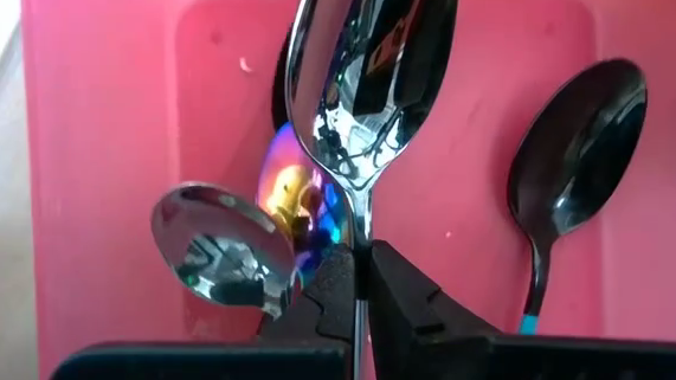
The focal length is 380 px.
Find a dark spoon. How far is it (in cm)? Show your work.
Position in the image: (577, 153)
Edges: (516, 156), (601, 207)
Apparent span = √((601 − 516)² + (207 − 156)²) = 99 px
Physical span ≈ 3.4 cm
Depth = focal length × physical span ÷ apparent span = 380 × 3.4 ÷ 99 = 13.1 cm
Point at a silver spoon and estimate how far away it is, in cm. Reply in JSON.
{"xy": [373, 83], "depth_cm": 10.5}
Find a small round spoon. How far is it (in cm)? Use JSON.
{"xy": [223, 250], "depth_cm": 11.4}
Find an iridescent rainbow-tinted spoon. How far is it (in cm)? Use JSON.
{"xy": [295, 200], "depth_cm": 12.6}
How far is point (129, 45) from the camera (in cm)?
14.5
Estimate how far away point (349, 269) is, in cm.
8.6
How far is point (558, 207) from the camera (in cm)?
13.3
